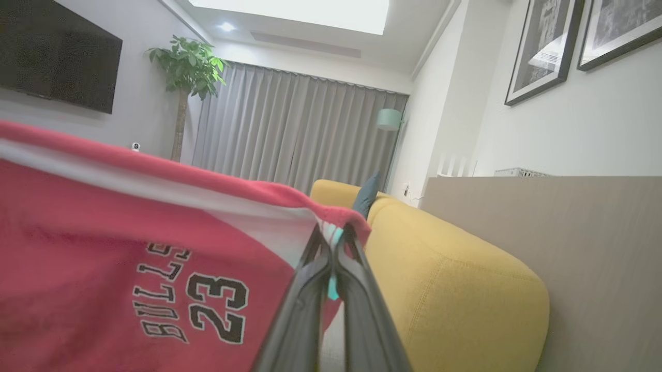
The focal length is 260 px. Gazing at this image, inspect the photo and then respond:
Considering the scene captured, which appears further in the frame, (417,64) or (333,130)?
(333,130)

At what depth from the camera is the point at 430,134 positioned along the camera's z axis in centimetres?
196.4

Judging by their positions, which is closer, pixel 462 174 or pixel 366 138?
pixel 462 174

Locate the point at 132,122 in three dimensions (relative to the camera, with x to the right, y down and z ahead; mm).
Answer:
(-2196, -931, 2754)

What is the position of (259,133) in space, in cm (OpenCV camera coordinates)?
(-109.5, -111.6, 387.5)

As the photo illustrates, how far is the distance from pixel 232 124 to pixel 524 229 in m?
4.010

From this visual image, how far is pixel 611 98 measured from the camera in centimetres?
79.1

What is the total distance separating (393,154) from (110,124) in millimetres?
3416

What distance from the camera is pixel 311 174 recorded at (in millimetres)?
3894

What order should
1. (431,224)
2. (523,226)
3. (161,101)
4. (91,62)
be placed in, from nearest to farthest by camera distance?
(523,226) → (431,224) → (91,62) → (161,101)

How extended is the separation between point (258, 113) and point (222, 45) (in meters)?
1.158

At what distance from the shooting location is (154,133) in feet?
10.122

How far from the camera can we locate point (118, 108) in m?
2.550

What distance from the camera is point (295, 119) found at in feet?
12.571

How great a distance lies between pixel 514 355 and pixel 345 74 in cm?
388.7

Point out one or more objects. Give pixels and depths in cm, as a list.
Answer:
- TV (56, 56): 184.3 cm

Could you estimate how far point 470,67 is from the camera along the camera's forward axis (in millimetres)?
1728

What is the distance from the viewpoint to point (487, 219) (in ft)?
2.967
